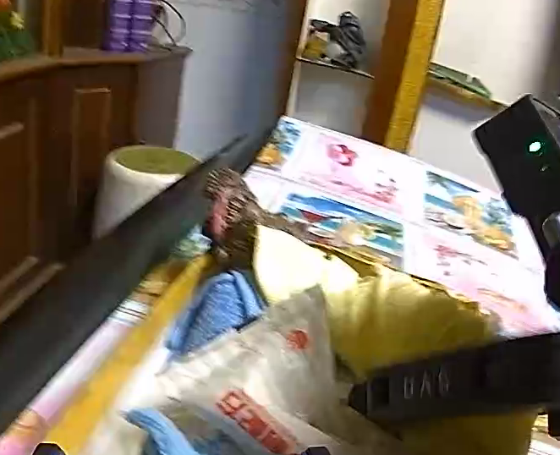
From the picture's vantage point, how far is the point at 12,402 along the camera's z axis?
208 millimetres

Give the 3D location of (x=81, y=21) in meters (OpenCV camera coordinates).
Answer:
(-0.546, -0.635, 1.389)

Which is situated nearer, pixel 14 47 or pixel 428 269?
pixel 428 269

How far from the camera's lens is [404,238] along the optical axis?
0.51 m

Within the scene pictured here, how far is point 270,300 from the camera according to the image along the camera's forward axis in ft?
0.85

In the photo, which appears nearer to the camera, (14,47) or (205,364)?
(205,364)

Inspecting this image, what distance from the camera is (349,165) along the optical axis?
2.056ft

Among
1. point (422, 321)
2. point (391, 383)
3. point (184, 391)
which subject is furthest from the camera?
point (422, 321)

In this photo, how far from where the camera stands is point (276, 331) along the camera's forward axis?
7.85 inches

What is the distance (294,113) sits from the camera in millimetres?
1666

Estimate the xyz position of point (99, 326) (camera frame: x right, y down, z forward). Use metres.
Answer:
(-0.103, 0.055, 0.281)

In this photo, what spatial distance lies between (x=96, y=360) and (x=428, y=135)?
1.58 metres

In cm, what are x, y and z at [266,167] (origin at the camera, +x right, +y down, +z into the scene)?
(-1.3, -6.7, 58.3)

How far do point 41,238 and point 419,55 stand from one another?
1.25 metres

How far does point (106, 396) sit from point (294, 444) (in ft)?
0.29

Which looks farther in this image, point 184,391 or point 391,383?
point 184,391

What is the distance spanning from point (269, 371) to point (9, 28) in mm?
1207

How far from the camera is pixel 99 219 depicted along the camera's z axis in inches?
53.53

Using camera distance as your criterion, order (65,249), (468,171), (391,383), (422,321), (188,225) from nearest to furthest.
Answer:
(391,383) < (422,321) < (188,225) < (65,249) < (468,171)

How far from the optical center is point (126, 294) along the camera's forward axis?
0.31 metres

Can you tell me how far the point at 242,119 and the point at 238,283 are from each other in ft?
5.24

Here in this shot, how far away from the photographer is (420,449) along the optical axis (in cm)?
18.3

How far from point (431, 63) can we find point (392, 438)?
5.257 feet
